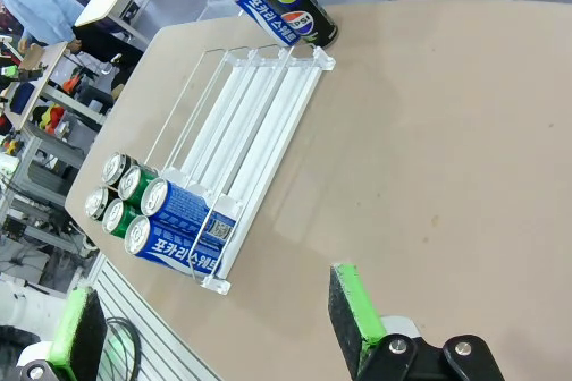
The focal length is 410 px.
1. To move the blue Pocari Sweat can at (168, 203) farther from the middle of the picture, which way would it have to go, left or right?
Left.
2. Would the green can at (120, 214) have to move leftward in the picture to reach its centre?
No.
